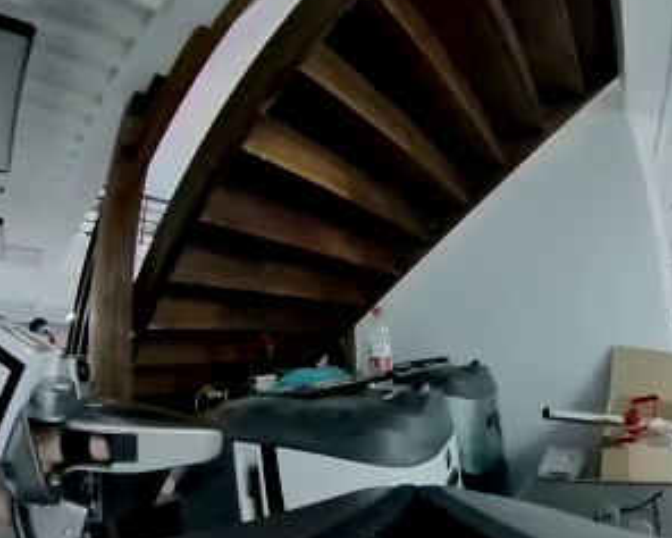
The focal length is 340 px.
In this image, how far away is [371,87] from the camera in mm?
1129

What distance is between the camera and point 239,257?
1.482 meters

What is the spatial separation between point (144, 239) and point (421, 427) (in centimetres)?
144.9

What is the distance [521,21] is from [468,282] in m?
1.256

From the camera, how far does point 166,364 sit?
61.35 inches

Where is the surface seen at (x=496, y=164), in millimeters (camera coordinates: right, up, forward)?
(798, 563, 1615)

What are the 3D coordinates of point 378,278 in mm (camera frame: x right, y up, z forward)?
(242, -52, 2009)

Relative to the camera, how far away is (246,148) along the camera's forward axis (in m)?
1.022

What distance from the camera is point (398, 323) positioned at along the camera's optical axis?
195.2 cm

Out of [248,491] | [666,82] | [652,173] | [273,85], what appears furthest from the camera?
[652,173]

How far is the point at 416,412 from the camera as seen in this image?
0.655m

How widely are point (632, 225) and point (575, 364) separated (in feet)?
2.491

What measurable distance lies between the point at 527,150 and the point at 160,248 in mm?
1714

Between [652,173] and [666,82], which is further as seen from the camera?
[652,173]

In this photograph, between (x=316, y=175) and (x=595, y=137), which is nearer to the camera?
(x=316, y=175)

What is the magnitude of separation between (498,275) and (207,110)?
1508 millimetres

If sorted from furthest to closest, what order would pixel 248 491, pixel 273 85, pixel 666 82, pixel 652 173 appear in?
pixel 652 173, pixel 666 82, pixel 273 85, pixel 248 491

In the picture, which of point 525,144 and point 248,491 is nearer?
point 248,491

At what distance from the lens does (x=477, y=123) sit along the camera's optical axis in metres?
1.332

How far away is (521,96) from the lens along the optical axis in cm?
130.8

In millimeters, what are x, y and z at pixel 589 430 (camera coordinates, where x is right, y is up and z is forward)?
(1181, -767, 1222)

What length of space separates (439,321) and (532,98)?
122.5 centimetres

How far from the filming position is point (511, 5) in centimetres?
102.4
